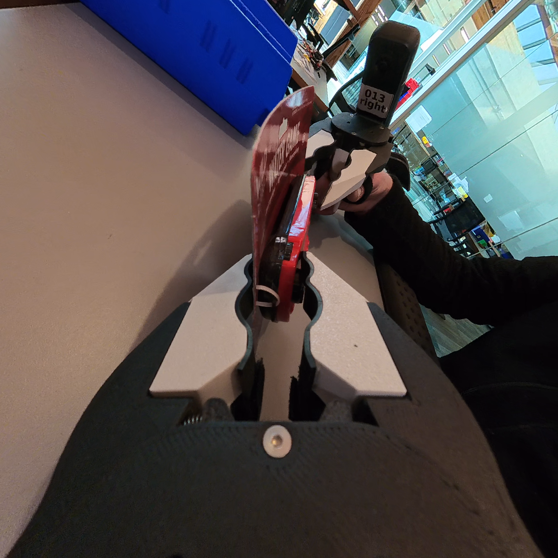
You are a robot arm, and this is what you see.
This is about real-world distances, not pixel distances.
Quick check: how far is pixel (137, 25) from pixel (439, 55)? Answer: 547.4 cm
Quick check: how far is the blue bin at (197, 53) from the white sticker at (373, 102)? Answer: 21.2 cm
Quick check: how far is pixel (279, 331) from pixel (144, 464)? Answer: 17.3 cm
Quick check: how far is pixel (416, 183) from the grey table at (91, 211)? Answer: 569.9 cm
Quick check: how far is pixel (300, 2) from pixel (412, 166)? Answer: 420.6 cm
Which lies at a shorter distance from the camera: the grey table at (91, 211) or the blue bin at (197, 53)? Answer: the grey table
